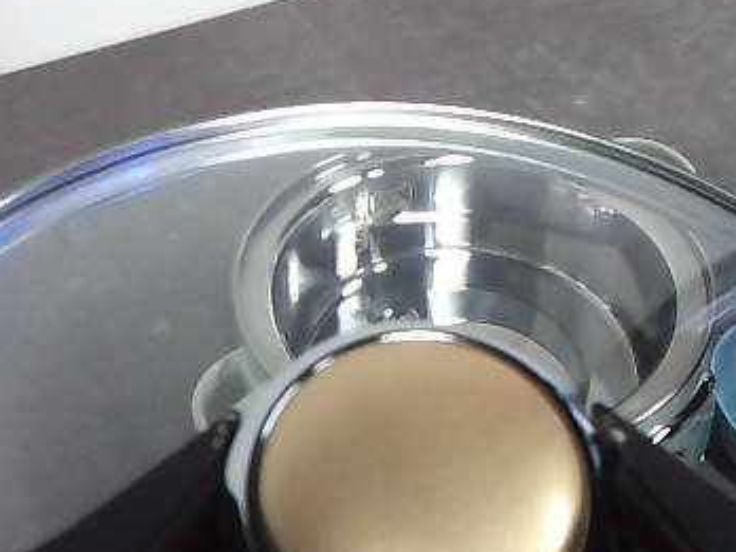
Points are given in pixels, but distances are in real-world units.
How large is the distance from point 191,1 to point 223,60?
8.3 cm

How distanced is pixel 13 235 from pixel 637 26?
0.77m

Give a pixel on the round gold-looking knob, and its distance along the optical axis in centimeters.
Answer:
[421, 493], 9.9 centimeters

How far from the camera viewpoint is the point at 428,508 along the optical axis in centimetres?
9.8

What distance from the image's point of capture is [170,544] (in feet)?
0.31

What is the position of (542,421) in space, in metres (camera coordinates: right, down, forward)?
(0.019, 0.016, 0.104)

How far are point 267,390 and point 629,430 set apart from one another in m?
0.04

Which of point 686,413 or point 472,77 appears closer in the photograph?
point 686,413

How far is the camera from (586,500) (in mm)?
101

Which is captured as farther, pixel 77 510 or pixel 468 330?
pixel 77 510

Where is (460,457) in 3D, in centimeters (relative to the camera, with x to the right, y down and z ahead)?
(1.0, 1.9, 10.2)

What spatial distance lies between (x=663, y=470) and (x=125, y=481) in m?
0.48

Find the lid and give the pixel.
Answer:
(43,347)

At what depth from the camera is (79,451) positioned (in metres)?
0.55

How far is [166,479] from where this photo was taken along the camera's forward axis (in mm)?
109

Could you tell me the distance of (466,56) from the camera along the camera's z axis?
2.739ft

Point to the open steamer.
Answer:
(466, 263)

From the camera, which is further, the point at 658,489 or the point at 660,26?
the point at 660,26

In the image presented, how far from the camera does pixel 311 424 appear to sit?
4.14 inches

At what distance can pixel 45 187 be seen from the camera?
0.18 meters
